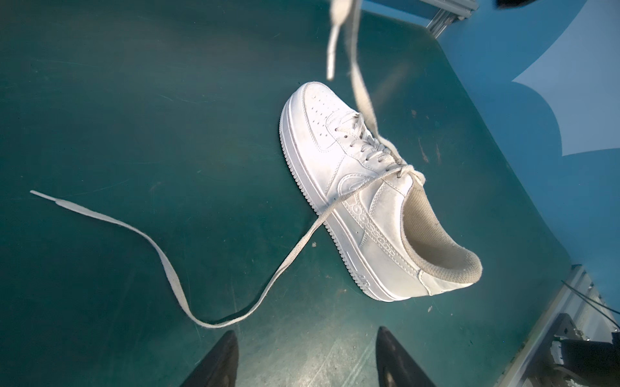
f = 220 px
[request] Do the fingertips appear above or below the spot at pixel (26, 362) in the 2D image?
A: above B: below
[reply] A
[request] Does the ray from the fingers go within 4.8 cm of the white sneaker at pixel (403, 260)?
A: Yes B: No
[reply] B
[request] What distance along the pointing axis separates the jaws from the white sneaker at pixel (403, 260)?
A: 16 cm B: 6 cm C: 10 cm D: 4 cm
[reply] C
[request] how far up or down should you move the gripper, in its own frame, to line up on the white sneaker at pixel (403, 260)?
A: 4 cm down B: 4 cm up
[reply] A
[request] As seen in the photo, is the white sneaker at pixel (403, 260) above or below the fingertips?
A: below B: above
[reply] B
